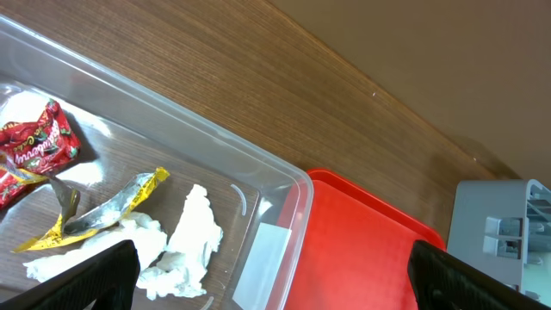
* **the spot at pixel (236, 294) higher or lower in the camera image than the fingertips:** lower
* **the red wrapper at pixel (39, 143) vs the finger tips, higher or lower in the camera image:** higher
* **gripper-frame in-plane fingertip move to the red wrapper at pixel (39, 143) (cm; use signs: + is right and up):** [-20.0, -2.1]
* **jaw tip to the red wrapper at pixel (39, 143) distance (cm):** 24.7
